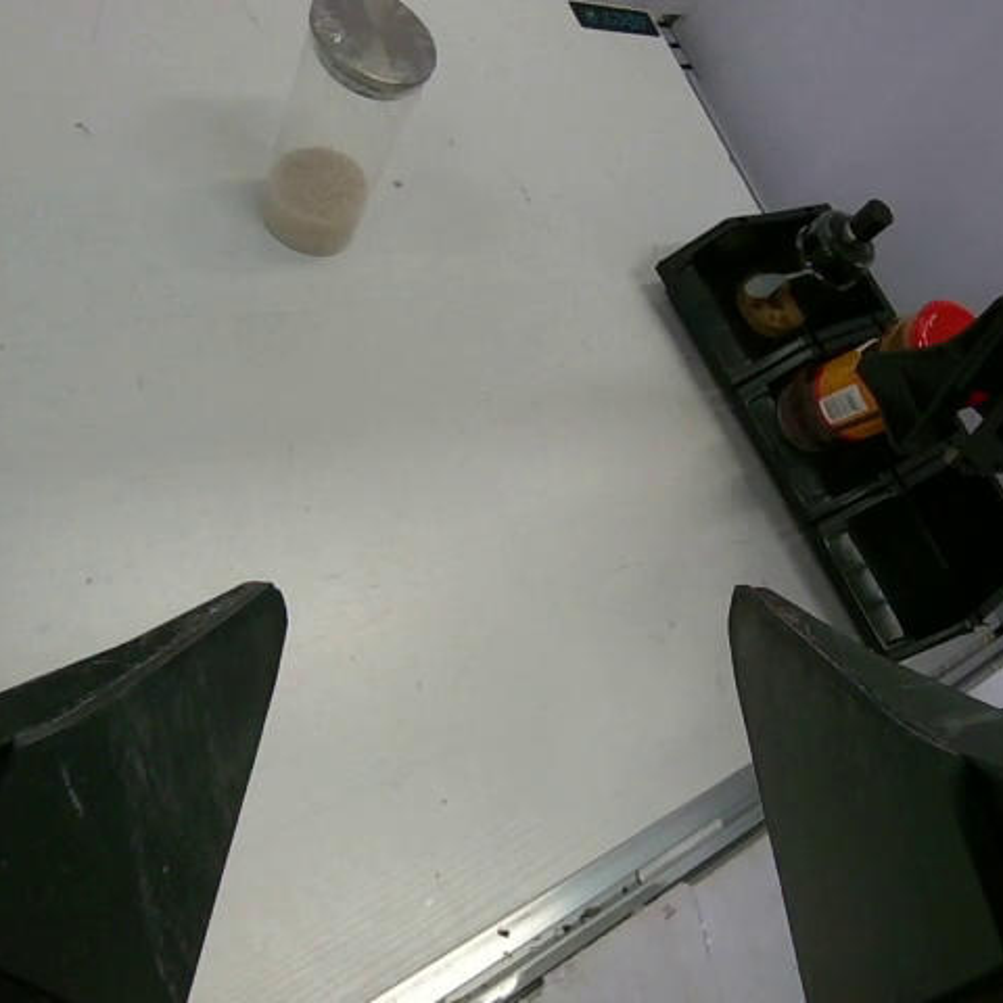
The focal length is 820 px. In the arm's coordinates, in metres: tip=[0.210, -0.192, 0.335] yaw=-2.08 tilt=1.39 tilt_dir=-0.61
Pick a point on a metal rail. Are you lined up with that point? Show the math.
Metal rail: at (611, 889)
Going straight down, the gripper lands at: (211, 807)
Offset right in the image ≈ 0.228 m
Offset up in the image ≈ -0.029 m
Image right, in the arm's axes = (cos(yaw), sin(yaw)) = (cos(-2.08), sin(-2.08)) = (-0.487, -0.873)
Image up, in the arm's axes = (-sin(yaw), cos(yaw)) = (0.873, -0.487)
Move = offset right × image right + offset up × image up = 0.228 × (-0.487, -0.873) + (-0.029) × (0.873, -0.487) = (-0.136, -0.185) m
Goal = tip + move = (0.210, -0.192) + (-0.136, -0.185) = (0.074, -0.377) m
Distance to move = √((-0.136)² + (-0.185)²) = 0.230 m
Lined up (within 0.02 m)? 0.230 ≥ 0.02, so no
